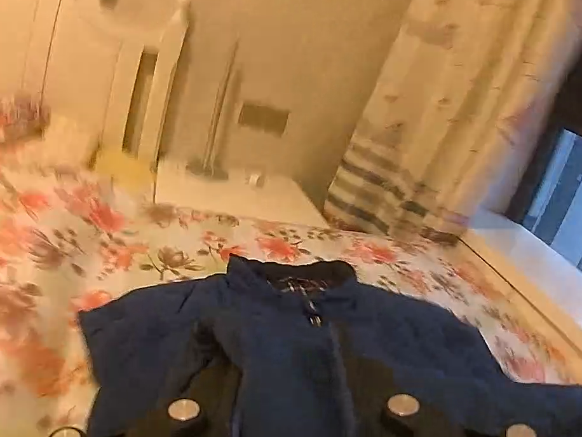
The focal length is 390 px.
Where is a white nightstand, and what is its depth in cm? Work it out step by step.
Pixel: (279, 201)
Opposite edges: (156, 180), (312, 203)
Size in the image = √((312 − 156)² + (203 − 180)²) = 158 px
Physical size ≈ 51.1 cm
Distance = focal length × physical size ÷ size in the image = 390 × 51.1 ÷ 158 = 126.1 cm
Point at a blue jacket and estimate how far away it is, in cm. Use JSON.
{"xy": [159, 322], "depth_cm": 37.2}
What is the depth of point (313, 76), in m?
1.31
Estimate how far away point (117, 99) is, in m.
1.12
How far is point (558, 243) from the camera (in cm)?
121.6
